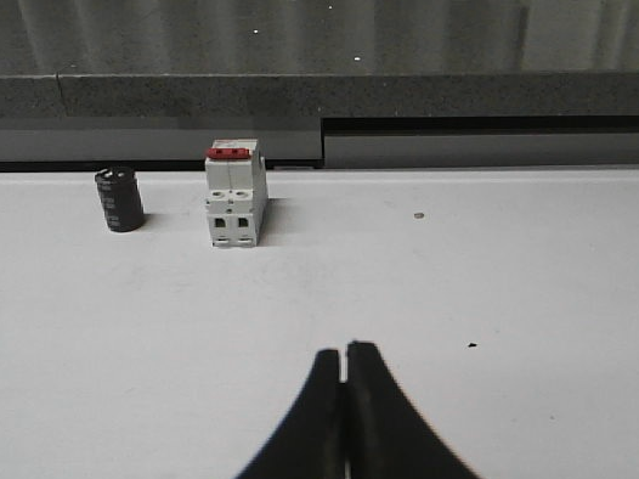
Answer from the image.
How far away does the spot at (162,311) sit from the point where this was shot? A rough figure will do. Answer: 41 cm
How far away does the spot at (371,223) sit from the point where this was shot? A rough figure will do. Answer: 49 cm
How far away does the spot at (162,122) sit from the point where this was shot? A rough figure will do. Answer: 56 cm
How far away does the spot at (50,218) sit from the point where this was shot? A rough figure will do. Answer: 52 cm
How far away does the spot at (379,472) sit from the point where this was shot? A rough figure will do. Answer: 7 cm
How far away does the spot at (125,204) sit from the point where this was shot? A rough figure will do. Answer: 48 cm
